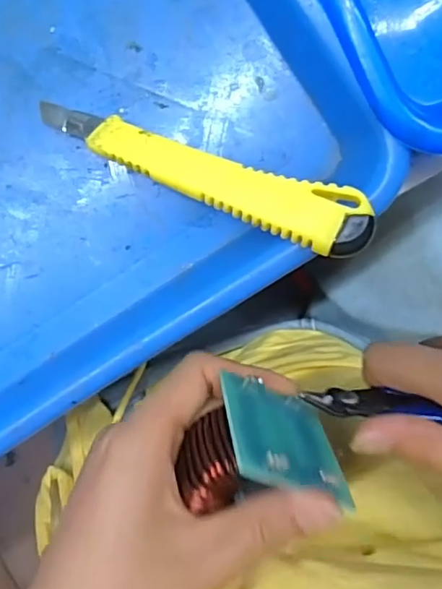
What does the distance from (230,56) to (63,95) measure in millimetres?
72

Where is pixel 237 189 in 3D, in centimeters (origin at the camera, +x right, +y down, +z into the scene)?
(0.6, -3.8, 19.1)

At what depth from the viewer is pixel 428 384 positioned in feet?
0.659

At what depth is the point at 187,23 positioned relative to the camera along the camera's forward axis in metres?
0.208

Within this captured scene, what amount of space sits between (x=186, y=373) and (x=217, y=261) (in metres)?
0.045

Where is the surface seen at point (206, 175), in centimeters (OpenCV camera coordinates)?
(-0.5, -4.4, 19.4)

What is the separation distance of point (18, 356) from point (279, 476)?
0.124m

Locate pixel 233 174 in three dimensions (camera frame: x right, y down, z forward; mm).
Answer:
(5, -44, 192)

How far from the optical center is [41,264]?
227 millimetres

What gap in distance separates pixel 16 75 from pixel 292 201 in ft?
0.421

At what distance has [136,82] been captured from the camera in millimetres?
212

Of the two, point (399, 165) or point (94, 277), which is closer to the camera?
point (399, 165)

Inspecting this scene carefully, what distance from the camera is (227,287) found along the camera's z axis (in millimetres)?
199

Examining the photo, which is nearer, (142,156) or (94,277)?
(142,156)

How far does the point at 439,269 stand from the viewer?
0.297m

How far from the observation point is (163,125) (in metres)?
0.214

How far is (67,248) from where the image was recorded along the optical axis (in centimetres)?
22.5

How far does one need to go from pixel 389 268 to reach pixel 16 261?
0.700 feet

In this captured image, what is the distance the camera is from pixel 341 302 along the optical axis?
0.358 meters

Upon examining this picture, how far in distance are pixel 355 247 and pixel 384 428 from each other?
65 mm

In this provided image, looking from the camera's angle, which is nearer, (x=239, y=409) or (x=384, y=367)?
(x=239, y=409)
